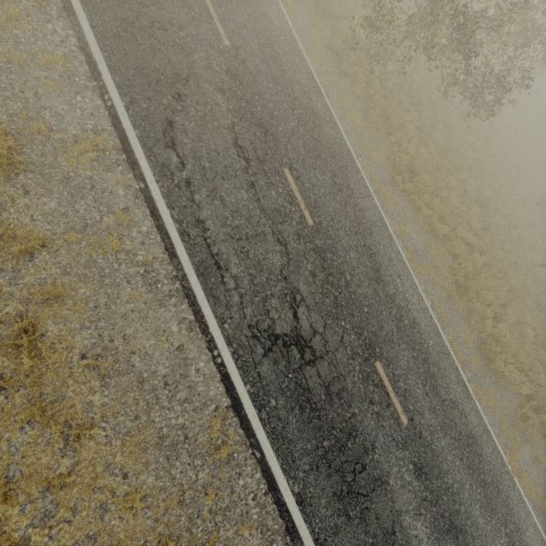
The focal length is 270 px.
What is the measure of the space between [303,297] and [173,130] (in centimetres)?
497

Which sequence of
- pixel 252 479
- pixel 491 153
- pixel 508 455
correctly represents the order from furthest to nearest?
pixel 491 153 → pixel 508 455 → pixel 252 479

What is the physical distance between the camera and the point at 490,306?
478 inches

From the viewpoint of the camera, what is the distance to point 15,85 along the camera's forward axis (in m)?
5.13

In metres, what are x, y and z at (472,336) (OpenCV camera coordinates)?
(7.76, 2.48, 10.63)

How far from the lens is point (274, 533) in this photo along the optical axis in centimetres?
510

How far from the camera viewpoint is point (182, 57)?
277 inches

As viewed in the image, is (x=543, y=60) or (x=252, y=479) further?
(x=543, y=60)

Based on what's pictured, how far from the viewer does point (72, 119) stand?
5.47 metres

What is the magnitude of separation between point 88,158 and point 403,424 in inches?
375

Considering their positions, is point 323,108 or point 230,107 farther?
point 323,108

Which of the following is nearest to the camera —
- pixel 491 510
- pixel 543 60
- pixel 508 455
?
pixel 491 510

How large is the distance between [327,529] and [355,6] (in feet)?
70.1

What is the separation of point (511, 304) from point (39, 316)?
1720 centimetres

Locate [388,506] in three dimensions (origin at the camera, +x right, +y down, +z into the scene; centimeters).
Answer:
(263, 532, 622)

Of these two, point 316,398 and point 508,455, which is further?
point 508,455

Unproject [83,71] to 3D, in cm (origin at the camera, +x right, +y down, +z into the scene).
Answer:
(-405, -430, 582)

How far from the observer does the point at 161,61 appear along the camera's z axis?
669 centimetres

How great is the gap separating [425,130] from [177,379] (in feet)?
52.0

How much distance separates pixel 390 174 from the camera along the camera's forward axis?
36.4 feet

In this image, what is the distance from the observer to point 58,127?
5293 mm

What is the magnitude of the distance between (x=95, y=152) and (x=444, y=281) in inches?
456

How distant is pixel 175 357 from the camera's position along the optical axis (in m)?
5.15
